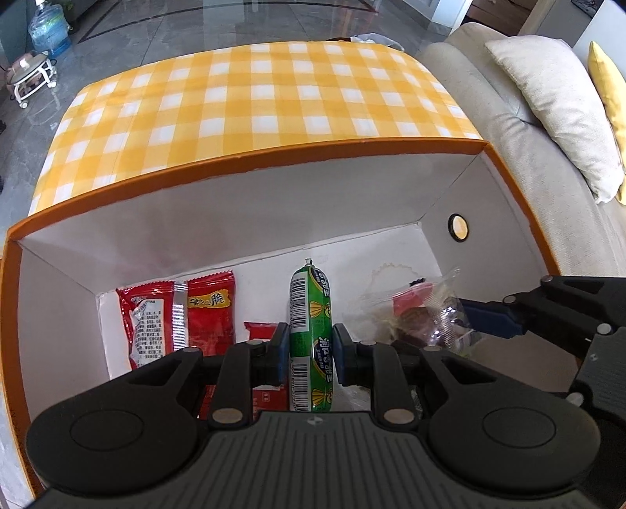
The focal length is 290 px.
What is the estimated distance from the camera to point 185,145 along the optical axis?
0.826 feet

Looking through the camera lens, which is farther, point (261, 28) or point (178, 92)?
point (261, 28)

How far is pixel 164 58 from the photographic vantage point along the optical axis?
93.8 centimetres

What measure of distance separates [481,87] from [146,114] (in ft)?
2.06

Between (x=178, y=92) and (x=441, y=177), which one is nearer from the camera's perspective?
(x=441, y=177)

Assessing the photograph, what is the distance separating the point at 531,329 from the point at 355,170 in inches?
4.99

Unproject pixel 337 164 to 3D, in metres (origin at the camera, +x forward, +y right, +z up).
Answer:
(0.143, 0.012, 0.050)

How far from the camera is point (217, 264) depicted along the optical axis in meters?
0.21

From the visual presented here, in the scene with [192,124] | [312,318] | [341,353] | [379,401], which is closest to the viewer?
[379,401]

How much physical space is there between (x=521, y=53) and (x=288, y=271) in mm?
615

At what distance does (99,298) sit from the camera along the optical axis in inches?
7.14

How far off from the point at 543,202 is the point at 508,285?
366mm

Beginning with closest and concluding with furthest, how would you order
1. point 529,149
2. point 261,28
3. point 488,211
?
1. point 488,211
2. point 529,149
3. point 261,28

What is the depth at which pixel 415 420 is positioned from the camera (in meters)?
0.06

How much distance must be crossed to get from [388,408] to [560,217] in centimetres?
52.3

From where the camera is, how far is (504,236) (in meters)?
0.17

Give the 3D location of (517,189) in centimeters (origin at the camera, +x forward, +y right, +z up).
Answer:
(14.5, 12.6, 4.5)

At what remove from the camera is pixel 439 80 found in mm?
539

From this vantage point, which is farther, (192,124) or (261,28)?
(261,28)

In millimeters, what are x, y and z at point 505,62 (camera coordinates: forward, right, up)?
(382, 378, 397)

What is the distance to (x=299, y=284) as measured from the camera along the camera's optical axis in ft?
0.51

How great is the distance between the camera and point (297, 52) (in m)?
0.34

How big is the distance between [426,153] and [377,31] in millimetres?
1802
